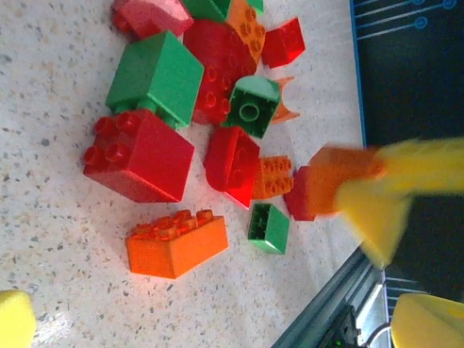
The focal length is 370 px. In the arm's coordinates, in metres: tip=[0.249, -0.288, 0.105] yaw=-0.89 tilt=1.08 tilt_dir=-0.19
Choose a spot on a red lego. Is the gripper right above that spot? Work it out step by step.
Red lego: pixel (138, 157)
Where the gripper would land: (20, 277)
Gap right in the image ~ 0.032 m
Gap up in the image ~ 0.050 m
Image right, in the arm's axes = (cos(yaw), sin(yaw)) = (cos(-0.89), sin(-0.89)) = (0.629, -0.777)
Image up, in the arm's axes = (-sin(yaw), cos(yaw)) = (0.777, 0.629)
Move = gap right * image right + gap up * image up = 0.032 * (0.629, -0.777) + 0.050 * (0.777, 0.629) = (0.059, 0.007) m
Goal = tip + move = (0.249, -0.288) + (0.059, 0.007) = (0.308, -0.281) m
Length of the move = sqrt(0.059**2 + 0.007**2) = 0.059 m
Lined up (within 0.02 m)? 0.059 >= 0.02, so no
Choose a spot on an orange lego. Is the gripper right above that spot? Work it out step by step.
Orange lego: pixel (165, 248)
Where the gripper would land: (20, 277)
Gap right in the image ~ 0.054 m
Gap up in the image ~ 0.011 m
Image right, in the arm's axes = (cos(yaw), sin(yaw)) = (cos(-0.89), sin(-0.89)) = (0.629, -0.777)
Image up, in the arm's axes = (-sin(yaw), cos(yaw)) = (0.777, 0.629)
Move = gap right * image right + gap up * image up = 0.054 * (0.629, -0.777) + 0.011 * (0.777, 0.629) = (0.043, -0.035) m
Goal = tip + move = (0.249, -0.288) + (0.043, -0.035) = (0.292, -0.323) m
Length of the move = sqrt(0.043**2 + (-0.035)**2) = 0.055 m
Lined up (within 0.02 m)? 0.055 >= 0.02, so no
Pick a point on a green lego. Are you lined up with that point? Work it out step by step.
Green lego: pixel (159, 74)
Where the gripper would land: (20, 277)
Gap right in the image ~ 0.043 m
Gap up in the image ~ 0.093 m
Image right, in the arm's axes = (cos(yaw), sin(yaw)) = (cos(-0.89), sin(-0.89)) = (0.629, -0.777)
Image up, in the arm's axes = (-sin(yaw), cos(yaw)) = (0.777, 0.629)
Move = gap right * image right + gap up * image up = 0.043 * (0.629, -0.777) + 0.093 * (0.777, 0.629) = (0.099, 0.025) m
Goal = tip + move = (0.249, -0.288) + (0.099, 0.025) = (0.348, -0.263) m
Length of the move = sqrt(0.099**2 + 0.025**2) = 0.102 m
Lined up (within 0.02 m)? 0.102 >= 0.02, so no
